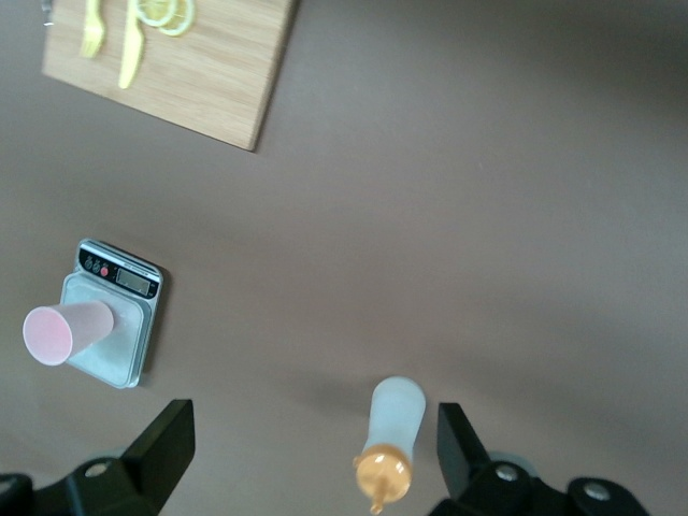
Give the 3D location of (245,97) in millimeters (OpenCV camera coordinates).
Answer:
(-126, -203, 518)

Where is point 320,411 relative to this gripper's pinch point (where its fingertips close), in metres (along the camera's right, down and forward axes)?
(-0.026, 0.154, 0.422)

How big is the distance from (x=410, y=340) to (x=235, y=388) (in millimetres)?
272

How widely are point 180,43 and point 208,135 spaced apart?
0.385 feet

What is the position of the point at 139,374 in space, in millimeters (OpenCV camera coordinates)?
(-315, 174, 627)

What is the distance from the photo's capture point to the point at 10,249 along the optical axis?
675 millimetres

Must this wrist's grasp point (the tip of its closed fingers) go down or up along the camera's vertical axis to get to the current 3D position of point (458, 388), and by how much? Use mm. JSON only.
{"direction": "down", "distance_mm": 105}

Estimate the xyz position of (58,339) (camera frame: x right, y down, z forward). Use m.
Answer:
(-0.366, 0.101, 0.523)

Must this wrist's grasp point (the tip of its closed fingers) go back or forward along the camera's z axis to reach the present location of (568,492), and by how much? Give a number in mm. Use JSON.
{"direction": "back", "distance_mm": 63}

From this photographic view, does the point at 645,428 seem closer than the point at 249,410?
Yes

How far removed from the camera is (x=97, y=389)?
68.1 centimetres

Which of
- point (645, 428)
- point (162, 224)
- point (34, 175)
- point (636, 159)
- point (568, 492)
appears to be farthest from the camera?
point (34, 175)

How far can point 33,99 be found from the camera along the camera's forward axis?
614 mm

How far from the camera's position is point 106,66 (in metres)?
0.56

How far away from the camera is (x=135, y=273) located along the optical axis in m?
0.60

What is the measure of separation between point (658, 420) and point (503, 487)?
518 mm

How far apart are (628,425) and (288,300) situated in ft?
1.46

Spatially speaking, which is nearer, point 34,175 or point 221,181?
point 221,181

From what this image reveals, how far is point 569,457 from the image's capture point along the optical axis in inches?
20.14

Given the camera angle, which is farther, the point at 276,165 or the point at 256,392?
the point at 256,392

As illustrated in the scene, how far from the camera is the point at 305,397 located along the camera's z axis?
0.59 meters

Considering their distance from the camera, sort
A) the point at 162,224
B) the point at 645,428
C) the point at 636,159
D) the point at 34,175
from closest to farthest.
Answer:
1. the point at 636,159
2. the point at 645,428
3. the point at 162,224
4. the point at 34,175

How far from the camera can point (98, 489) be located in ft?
0.32

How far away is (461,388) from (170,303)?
0.43 metres

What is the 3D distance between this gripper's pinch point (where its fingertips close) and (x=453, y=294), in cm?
37.7

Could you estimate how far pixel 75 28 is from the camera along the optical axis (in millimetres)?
555

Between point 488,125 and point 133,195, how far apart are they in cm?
49.1
